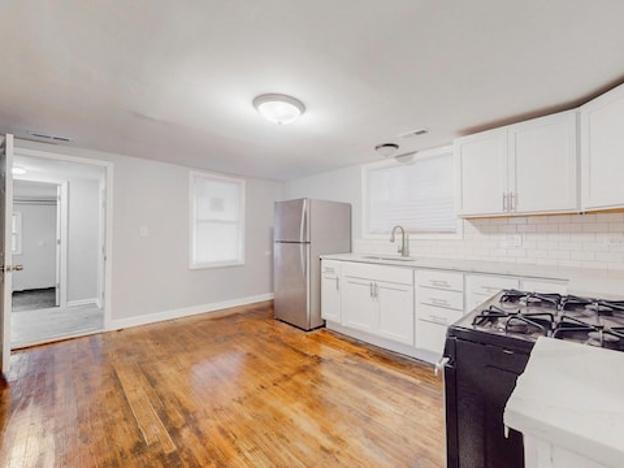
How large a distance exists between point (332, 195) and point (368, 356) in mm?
2517

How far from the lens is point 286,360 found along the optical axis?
2841 mm

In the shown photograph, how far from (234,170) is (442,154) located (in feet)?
9.83

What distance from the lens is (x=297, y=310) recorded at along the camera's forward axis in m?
3.82

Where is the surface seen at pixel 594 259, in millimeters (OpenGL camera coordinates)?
(2243, -201, -2178)

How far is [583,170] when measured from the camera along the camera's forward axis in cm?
198

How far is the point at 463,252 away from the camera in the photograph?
3059 millimetres

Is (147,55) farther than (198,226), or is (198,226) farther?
(198,226)

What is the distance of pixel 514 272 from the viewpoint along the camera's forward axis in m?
2.11

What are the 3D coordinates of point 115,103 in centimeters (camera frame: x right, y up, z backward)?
(-143, 96, -247)

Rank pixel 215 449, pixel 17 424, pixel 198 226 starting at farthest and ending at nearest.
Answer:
1. pixel 198 226
2. pixel 17 424
3. pixel 215 449

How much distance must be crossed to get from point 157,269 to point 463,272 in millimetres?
3771

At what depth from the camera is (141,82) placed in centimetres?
212

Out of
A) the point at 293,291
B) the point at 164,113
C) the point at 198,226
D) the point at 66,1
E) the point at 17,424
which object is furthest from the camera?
the point at 198,226

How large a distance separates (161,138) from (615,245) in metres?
4.11

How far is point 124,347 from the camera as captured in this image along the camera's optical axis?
11.1 feet

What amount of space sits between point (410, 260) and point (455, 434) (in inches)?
90.3

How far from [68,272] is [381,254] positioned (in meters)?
4.97

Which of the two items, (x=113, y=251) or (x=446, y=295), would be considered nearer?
(x=446, y=295)

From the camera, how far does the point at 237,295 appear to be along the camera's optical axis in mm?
5024

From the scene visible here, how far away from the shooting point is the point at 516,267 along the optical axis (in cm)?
236

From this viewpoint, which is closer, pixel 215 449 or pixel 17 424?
pixel 215 449

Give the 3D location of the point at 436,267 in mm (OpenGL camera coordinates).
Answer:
(1082, -286, -2542)
